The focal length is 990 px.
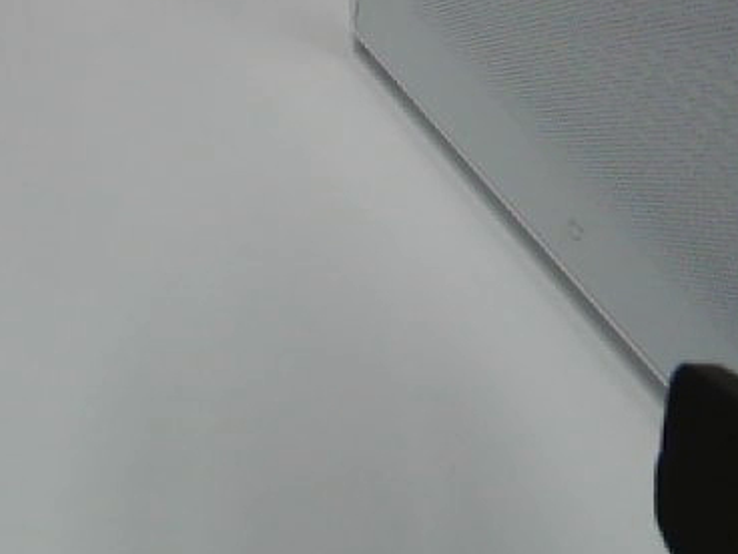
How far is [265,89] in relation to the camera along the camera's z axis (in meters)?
0.485

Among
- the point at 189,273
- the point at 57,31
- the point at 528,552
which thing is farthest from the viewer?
the point at 57,31

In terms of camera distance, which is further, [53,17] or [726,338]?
[53,17]

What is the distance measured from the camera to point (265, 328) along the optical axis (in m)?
0.400

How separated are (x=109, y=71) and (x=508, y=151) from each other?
0.657 feet

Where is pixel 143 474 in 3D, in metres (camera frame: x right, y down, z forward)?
(-0.080, 0.070, 0.356)

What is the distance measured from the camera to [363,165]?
46.2 cm

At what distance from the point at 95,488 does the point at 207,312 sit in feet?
0.276

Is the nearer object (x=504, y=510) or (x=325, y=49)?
(x=504, y=510)

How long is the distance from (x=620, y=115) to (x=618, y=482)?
133mm

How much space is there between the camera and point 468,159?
0.465 metres

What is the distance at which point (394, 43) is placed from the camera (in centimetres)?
48.5

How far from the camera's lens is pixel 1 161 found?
1.422 ft

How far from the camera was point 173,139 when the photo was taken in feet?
1.496

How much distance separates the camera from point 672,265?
372mm

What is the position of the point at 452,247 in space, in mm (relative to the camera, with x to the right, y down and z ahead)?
(36, -13, 438)

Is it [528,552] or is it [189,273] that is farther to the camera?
[189,273]

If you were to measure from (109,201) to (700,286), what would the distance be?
24.2cm

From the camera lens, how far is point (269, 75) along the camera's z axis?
49.1 cm

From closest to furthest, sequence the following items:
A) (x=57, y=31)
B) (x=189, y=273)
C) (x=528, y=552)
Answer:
(x=528, y=552) → (x=189, y=273) → (x=57, y=31)

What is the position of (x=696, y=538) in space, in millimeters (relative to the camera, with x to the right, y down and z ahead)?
(37, 29, 121)

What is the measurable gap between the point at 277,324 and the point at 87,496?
100 mm

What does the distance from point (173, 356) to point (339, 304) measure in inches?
2.84
